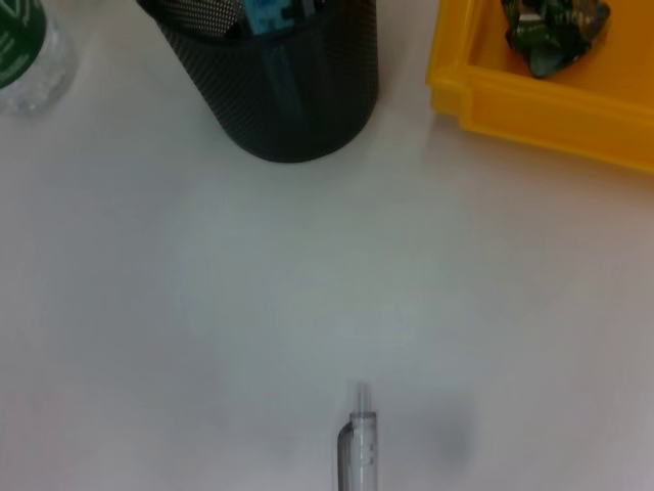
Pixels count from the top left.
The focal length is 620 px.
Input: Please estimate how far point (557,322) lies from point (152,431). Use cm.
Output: About 17 cm.
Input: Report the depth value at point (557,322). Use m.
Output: About 0.26 m.
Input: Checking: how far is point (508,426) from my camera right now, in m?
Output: About 0.25 m.
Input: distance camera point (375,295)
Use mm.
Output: About 265 mm.
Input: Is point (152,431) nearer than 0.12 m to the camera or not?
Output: No.
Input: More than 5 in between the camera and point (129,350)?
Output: Yes.
